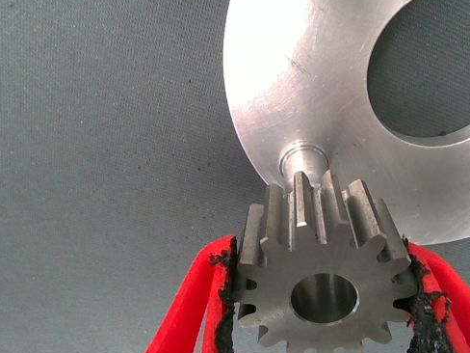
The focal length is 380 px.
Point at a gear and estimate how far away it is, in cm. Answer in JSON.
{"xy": [325, 256], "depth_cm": 7.8}
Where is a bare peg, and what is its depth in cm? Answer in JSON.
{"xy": [303, 158], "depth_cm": 12.4}
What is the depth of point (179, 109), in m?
0.126
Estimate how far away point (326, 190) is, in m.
0.088
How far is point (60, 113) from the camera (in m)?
0.126
